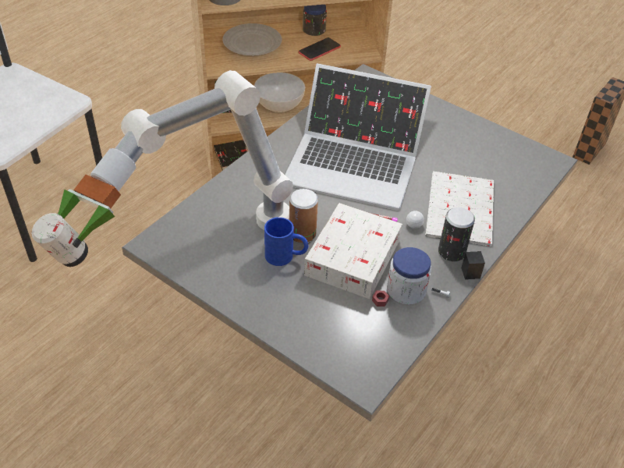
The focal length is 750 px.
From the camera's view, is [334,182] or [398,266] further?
[334,182]

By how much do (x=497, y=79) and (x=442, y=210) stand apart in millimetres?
1900

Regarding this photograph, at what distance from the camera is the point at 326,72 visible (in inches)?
79.36

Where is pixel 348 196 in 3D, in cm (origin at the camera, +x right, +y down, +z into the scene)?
(9.1, -9.3, 190.1)

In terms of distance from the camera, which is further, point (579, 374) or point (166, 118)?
point (579, 374)

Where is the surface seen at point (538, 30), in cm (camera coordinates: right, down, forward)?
(116.5, -104.5, 388.0)

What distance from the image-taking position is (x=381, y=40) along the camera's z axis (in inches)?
106.43

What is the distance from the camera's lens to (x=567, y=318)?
2589 millimetres

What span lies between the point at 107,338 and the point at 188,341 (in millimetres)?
265

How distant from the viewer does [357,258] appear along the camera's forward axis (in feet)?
5.555

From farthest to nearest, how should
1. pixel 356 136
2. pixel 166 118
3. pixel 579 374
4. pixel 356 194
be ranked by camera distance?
pixel 579 374
pixel 356 136
pixel 356 194
pixel 166 118

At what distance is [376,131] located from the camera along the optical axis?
6.635 feet

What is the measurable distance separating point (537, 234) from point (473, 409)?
838 millimetres

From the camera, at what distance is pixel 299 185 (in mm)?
1923

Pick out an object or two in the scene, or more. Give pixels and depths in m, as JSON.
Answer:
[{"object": "nut", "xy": [381, 295], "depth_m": 1.688}, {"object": "can", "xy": [303, 214], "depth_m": 1.725}]

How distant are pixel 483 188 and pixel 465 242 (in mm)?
267

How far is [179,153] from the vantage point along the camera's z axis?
311.9cm

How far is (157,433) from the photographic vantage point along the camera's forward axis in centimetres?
223.8
